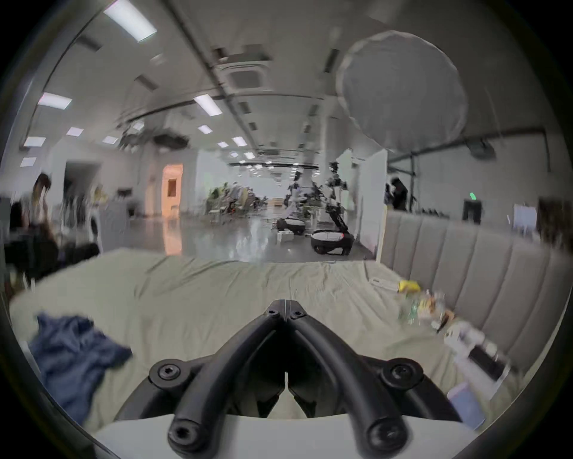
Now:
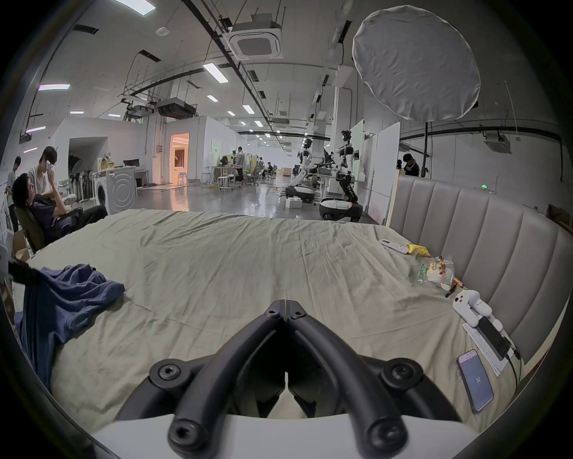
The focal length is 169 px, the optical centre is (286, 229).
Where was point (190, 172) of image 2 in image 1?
[182, 204]
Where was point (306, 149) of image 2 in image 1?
[296, 181]
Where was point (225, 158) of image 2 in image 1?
[216, 190]
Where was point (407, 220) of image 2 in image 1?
[397, 255]
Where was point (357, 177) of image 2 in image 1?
[346, 207]
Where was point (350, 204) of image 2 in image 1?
[341, 235]
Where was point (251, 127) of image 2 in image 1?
[242, 159]
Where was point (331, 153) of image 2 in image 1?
[320, 186]
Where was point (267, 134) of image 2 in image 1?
[258, 166]
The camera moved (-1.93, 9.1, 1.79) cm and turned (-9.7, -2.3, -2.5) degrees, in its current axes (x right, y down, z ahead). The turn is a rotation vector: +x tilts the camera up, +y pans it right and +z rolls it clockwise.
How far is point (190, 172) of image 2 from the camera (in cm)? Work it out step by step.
Match in image 1: (182, 204)
Lens distortion: too large to triangulate
Depth: about 619.0 cm
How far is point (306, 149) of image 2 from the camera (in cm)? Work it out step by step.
Match in image 1: (296, 181)
Lens distortion: too large to triangulate
Depth: about 370.5 cm
